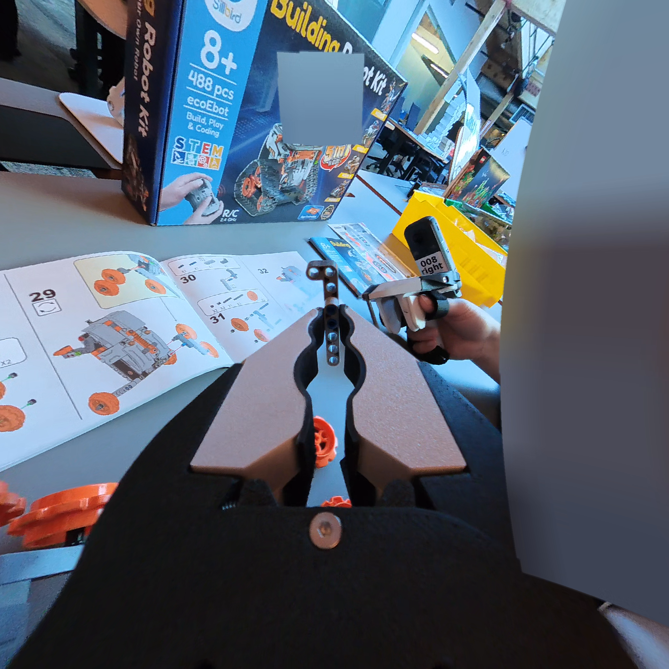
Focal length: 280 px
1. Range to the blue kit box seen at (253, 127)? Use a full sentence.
From the look of it, the blue kit box seen at (253, 127) is 277mm from the camera.
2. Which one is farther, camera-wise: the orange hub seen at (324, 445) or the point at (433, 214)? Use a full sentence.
Comparing the orange hub seen at (324, 445) with the point at (433, 214), the object at greater depth is the point at (433, 214).
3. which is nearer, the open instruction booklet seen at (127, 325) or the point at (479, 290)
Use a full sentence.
Of the open instruction booklet seen at (127, 325) and the point at (479, 290), the camera is closer to the open instruction booklet seen at (127, 325).
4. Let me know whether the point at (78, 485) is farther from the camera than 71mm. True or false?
True.
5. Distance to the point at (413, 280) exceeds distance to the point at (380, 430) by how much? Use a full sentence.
Relative to the camera, the point at (413, 280) is deeper than the point at (380, 430) by 229mm.
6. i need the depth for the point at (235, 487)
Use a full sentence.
The camera sees the point at (235, 487) at a depth of 61mm.
